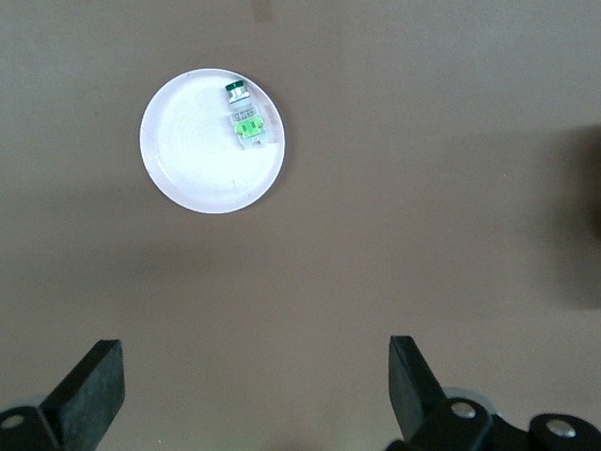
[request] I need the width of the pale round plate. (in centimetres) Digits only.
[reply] 18.6
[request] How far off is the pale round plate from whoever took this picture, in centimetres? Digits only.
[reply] 59.6
